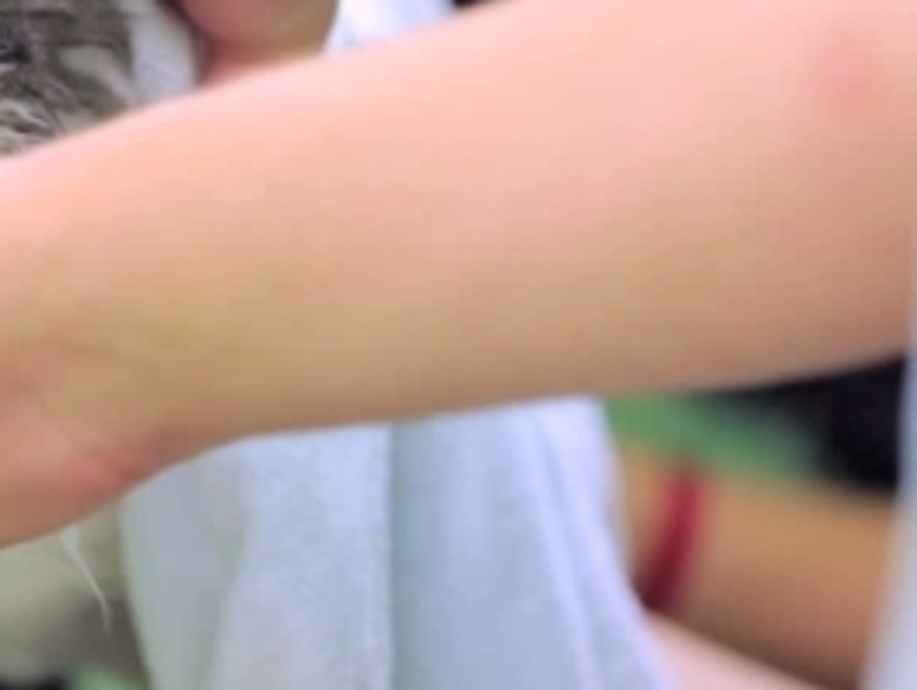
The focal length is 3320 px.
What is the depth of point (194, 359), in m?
0.572
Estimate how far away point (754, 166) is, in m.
0.509
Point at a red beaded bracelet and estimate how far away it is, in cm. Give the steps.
Pixel: (673, 541)
Edge pixels: (652, 611), (691, 467)
Span in pixels = √((691 - 652)² + (611 - 467)²) = 149 px
Physical span ≈ 5.0 cm
Depth = focal length · physical span / span in pixels = 3320 · 5.0 / 149 = 111.4 cm
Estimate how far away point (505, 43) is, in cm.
53.2
